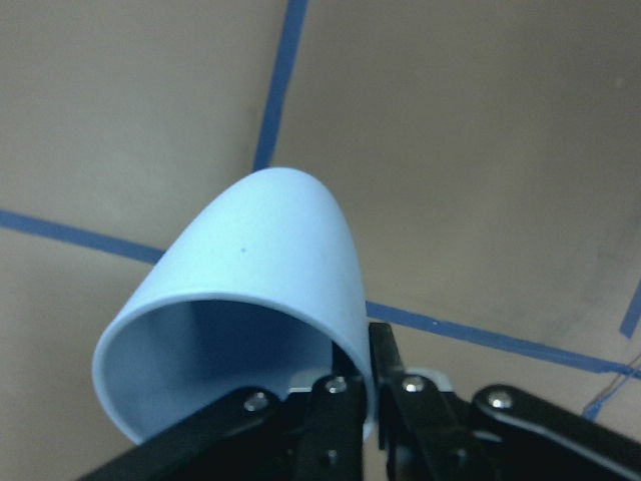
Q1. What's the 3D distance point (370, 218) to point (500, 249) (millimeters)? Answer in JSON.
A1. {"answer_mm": 81}

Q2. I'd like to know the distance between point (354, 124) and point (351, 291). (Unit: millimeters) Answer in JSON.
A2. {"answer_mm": 138}

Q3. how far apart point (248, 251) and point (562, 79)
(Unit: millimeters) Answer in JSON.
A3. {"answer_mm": 216}

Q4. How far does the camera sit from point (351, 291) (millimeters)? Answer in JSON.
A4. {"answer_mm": 150}

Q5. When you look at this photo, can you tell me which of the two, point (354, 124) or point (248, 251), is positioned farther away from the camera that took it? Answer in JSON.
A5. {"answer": "point (354, 124)"}

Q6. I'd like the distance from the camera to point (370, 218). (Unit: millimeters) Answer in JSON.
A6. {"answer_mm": 274}

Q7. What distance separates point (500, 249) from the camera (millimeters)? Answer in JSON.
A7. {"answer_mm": 280}

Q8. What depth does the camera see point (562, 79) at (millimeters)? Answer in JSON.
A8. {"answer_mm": 258}

